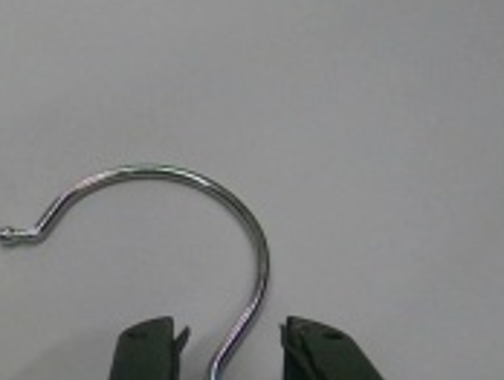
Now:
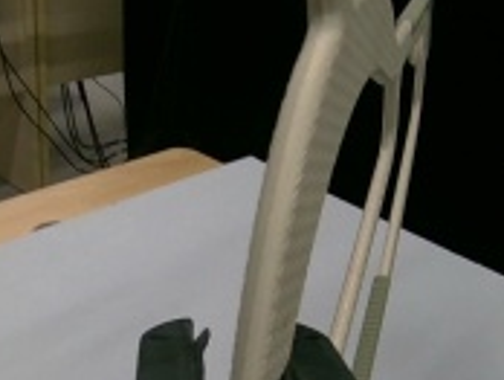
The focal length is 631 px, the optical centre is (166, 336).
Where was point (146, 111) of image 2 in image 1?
out of view
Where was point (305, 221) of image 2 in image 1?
moved
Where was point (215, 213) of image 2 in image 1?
out of view
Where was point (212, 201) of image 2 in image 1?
out of view
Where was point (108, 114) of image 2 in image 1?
out of view
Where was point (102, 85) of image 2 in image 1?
out of view
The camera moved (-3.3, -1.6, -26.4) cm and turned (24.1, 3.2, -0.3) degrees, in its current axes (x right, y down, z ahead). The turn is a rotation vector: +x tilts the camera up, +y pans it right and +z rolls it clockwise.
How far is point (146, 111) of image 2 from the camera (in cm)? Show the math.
In image 1: out of view, so can't triangulate
Depth ≈ 154.8 cm
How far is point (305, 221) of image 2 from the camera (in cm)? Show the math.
In image 1: it moved, so can't triangulate
Depth ≈ 8.3 cm
